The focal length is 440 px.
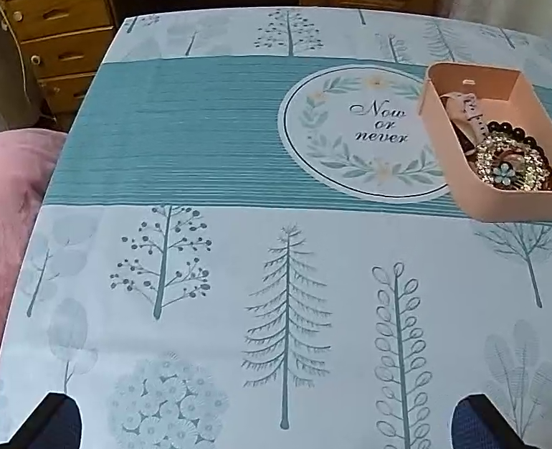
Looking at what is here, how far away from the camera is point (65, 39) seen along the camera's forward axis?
1105 mm

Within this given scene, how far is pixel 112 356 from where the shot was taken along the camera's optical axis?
308 mm

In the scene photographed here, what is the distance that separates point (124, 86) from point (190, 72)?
8.0 cm

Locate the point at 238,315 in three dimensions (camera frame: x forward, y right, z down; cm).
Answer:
(32.6, -2.8, 6.8)

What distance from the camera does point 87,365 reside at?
0.30 metres

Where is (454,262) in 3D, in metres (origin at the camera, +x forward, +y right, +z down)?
(0.348, 0.149, 0.029)

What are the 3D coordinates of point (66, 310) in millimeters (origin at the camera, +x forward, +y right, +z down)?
(329, -173, 68)

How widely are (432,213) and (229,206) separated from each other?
179 mm

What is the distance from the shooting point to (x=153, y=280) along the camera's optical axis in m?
0.34

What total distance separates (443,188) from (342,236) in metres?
0.11

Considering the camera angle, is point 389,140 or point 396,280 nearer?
point 396,280

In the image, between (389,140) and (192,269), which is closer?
(192,269)

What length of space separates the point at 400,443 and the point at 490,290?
0.15 meters

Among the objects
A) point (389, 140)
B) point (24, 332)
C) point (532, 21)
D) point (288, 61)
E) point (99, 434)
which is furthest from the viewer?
point (532, 21)

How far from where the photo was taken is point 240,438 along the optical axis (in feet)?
0.90

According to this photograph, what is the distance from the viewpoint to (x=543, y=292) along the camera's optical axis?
330 millimetres

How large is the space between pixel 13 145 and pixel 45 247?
0.38m

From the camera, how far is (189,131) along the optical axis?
438 mm

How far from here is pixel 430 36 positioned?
21.46 inches

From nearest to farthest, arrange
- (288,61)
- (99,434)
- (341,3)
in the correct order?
(99,434) < (288,61) < (341,3)

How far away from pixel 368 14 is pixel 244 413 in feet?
1.78

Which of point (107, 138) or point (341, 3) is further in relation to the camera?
point (341, 3)

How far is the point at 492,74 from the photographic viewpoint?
43.6cm
